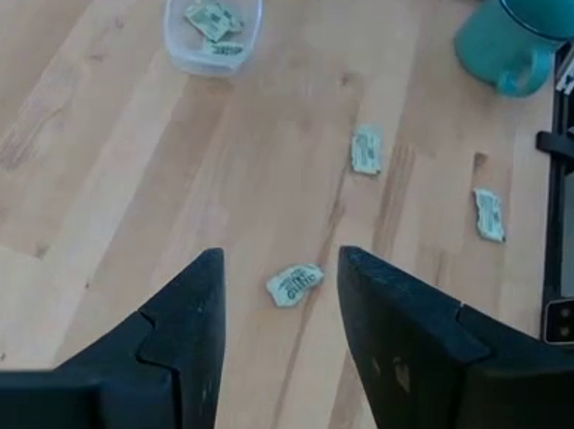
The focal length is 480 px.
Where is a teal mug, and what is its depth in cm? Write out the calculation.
Location: (530, 18)
Edges: (484, 1), (553, 54)
Span in the image = √((553 - 484)² + (54 - 1)²) = 87 px
Real span ≈ 9.3 cm
Distance = focal length × real span / span in the image = 480 × 9.3 / 87 = 51.3 cm
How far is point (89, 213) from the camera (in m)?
0.437
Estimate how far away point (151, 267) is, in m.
0.426
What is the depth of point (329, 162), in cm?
50.1
